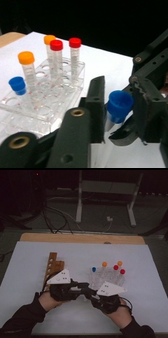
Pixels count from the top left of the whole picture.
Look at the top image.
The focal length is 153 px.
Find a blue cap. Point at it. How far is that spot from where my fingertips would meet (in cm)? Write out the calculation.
Where the fingertips would meet: at (117, 94), depth ≈ 11.4 cm
Blue cap: at (119, 104), depth ≈ 9.8 cm
Forward = object depth − fingertip depth = 9.8 − 11.4 = -1.6 cm
Right of the fingertips ≈ 0.0 cm
Down from the fingertips ≈ 0.6 cm
Total distance = √(forward² + right² + down²) = √((-1.6)² + 0.0² + 0.6²) = 1.7 cm
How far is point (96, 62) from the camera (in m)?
0.46
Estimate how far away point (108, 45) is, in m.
0.99
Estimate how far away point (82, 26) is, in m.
1.00
